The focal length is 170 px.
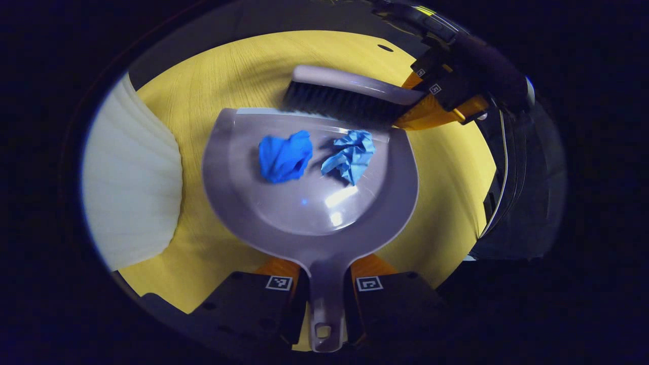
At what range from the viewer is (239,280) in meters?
0.067

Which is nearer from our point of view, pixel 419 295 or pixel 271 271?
pixel 419 295

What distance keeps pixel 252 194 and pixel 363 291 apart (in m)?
0.133

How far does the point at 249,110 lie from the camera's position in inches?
6.02

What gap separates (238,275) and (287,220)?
0.272ft

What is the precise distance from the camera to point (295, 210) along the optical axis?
0.154 meters

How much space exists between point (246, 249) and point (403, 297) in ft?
0.520

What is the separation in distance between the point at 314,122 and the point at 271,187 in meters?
0.094

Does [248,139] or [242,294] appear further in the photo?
[248,139]

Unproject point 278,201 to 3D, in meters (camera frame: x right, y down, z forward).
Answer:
(-0.044, 0.016, 0.152)

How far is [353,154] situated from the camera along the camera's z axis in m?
0.154

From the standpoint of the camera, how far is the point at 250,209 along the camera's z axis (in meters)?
0.143

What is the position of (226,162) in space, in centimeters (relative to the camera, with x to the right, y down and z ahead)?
(-9.9, -2.7, 14.3)

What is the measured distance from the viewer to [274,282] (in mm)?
71

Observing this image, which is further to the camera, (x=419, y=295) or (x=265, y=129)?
(x=265, y=129)

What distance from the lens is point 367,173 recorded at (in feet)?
0.572

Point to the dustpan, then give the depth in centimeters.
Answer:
(310,203), 15.8 centimeters

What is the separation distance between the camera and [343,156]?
0.153 meters

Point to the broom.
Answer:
(345,99)
